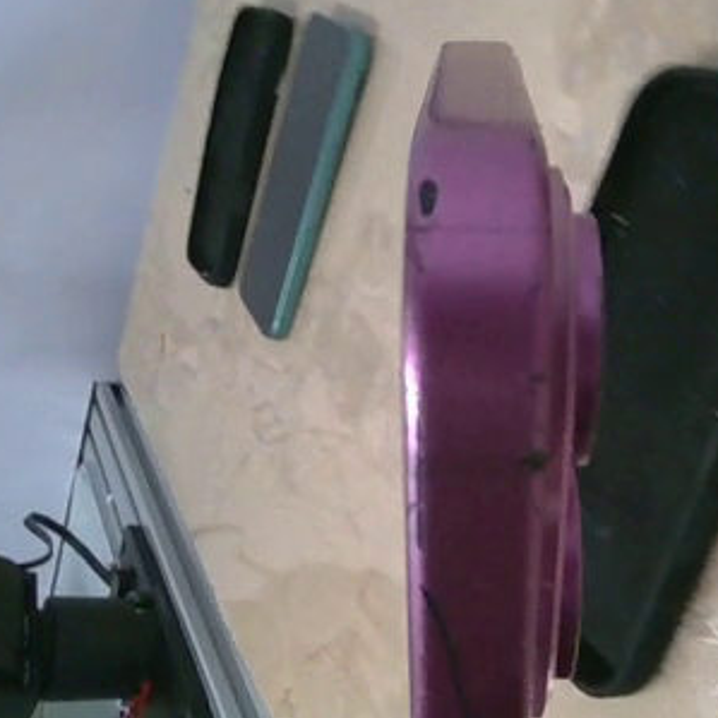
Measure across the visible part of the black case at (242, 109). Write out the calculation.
True size ≈ 15.1 cm
Edges: (202, 277), (267, 9)
Apparent size = √((267 - 202)² + (277 - 9)²) = 276 px
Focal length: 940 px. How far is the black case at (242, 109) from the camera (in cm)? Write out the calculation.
Depth = focal length · true size / apparent size = 940 · 15.1 / 276 = 51.4 cm
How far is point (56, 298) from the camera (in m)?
0.76
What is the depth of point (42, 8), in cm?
66.1
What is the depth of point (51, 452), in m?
0.82
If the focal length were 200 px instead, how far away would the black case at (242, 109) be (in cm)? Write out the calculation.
Depth = focal length · true size / apparent size = 200 · 15.1 / 276 = 10.9 cm
